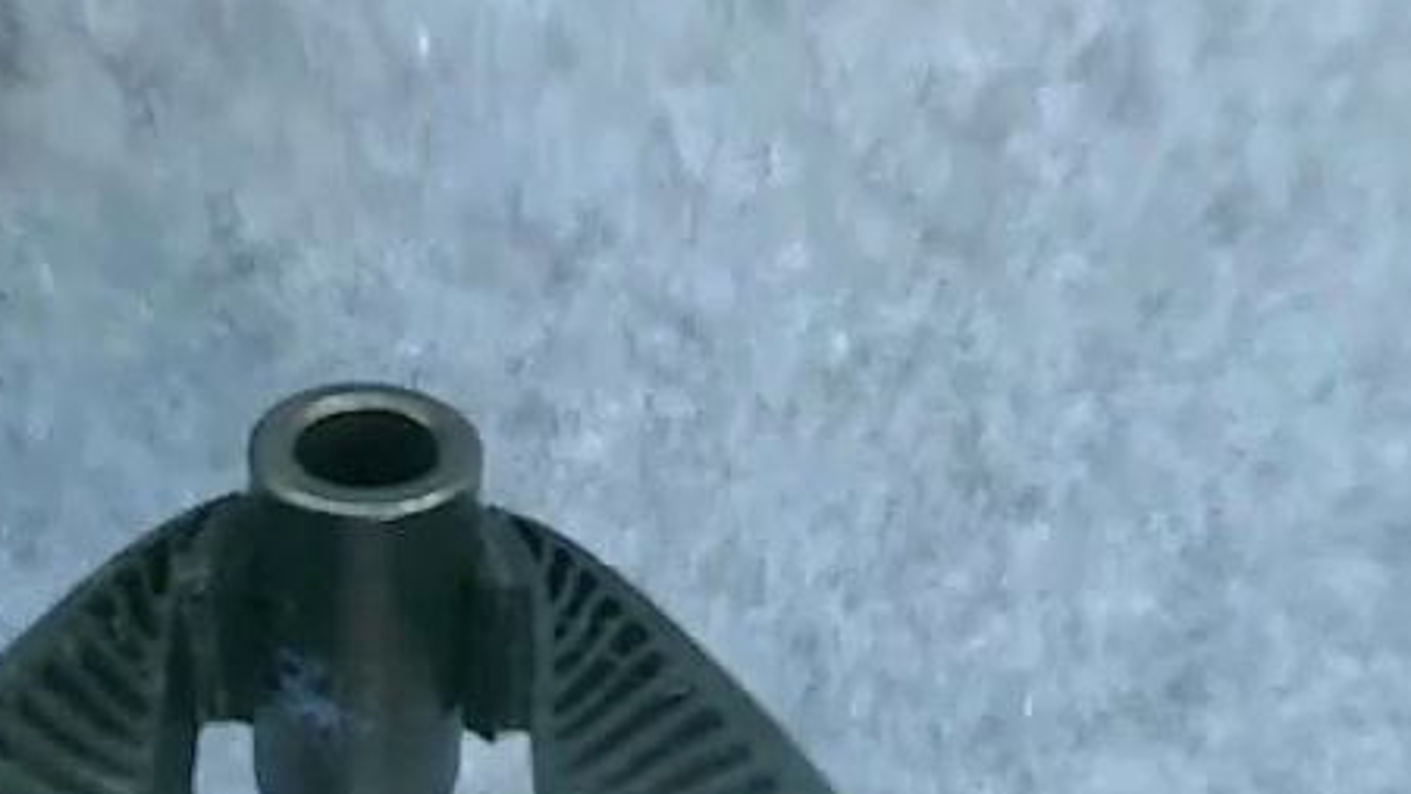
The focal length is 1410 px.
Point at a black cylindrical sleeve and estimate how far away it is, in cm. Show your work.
Position in the image: (359, 629)
Edges: (258, 613), (465, 613)
Size in pixels = 465 - 258 = 207 px
True size ≈ 1.6 cm
Distance = focal length * true size / size in pixels = 1410 * 1.6 / 207 = 10.9 cm
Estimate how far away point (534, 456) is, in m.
0.170
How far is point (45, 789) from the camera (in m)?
0.089
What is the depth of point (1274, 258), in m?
0.170
